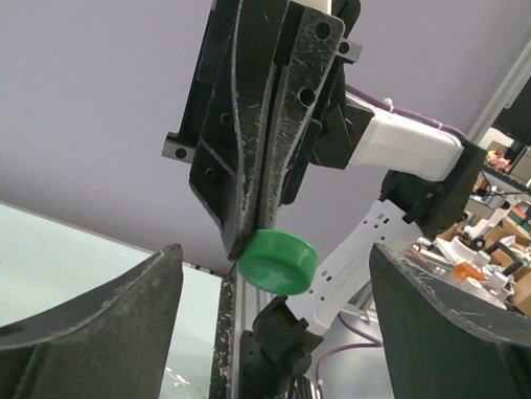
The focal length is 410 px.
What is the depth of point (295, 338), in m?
0.52
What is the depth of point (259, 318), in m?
0.56
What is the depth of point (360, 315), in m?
0.89
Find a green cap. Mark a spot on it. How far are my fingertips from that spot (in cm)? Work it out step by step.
Where the fingertips would meet: pixel (275, 251), depth ≈ 14.9 cm
Green cap: pixel (278, 263), depth ≈ 14.3 cm
Forward = object depth - fingertip depth = 14.3 - 14.9 = -0.6 cm
Right of the fingertips ≈ 0.1 cm
Down from the fingertips ≈ 0.3 cm
Distance = sqrt(forward^2 + right^2 + down^2) = sqrt((-0.6)^2 + 0.1^2 + 0.3^2) = 0.7 cm
